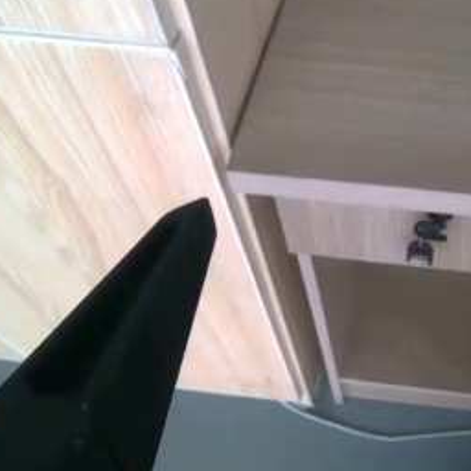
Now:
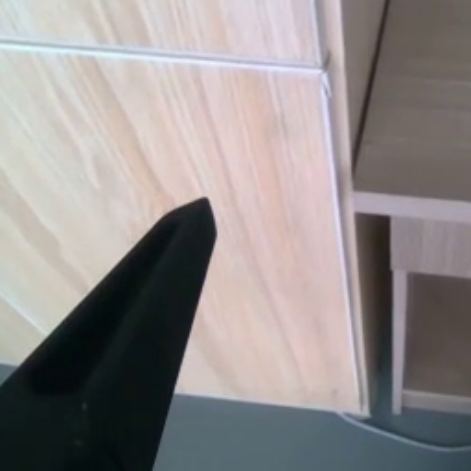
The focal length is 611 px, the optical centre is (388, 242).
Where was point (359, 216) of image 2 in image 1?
[250, 198]
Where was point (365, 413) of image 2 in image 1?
[305, 401]
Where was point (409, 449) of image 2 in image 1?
[349, 438]
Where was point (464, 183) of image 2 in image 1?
[336, 162]
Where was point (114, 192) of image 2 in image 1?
[6, 173]
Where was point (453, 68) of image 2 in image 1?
[341, 53]
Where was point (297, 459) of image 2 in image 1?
[237, 447]
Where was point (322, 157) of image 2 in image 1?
[192, 136]
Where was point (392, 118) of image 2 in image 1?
[274, 100]
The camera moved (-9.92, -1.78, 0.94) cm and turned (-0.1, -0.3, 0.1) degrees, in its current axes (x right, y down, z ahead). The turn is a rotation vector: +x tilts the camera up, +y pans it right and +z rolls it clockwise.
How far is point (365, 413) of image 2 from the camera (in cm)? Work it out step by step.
Same point in image 1: (305, 401)
Lens distortion: small
Corrected for the turn = (305, 401) rotated by (0.1, 0.3, -0.1) degrees = (309, 400)
Parallax in x = 309 − 365 = -56 px
Pixels from centre = 309 − 388 = -79 px
Depth = (focal length × move right − pixels from centre × move ahead) / parallax = (611 × (-9.92) − (-79) × 0.94) / (-56) = (-6061.12 − (-74.26)) / (-56) = -5986.86 / (-56) = 106.9 cm
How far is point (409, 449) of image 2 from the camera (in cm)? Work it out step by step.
Same point in image 1: (349, 438)
Lens distortion: small
Corrected for the turn = (349, 438) rotated by (0.1, 0.3, -0.1) degrees = (353, 437)
Parallax in x = 353 − 409 = -56 px
Pixels from centre = 353 − 388 = -35 px
Depth = (focal length × move right − pixels from centre × move ahead) / parallax = (611 × (-9.92) − (-35) × 0.94) / (-56) = (-6061.12 − (-32.9)) / (-56) = -6028.22 / (-56) = 107.6 cm
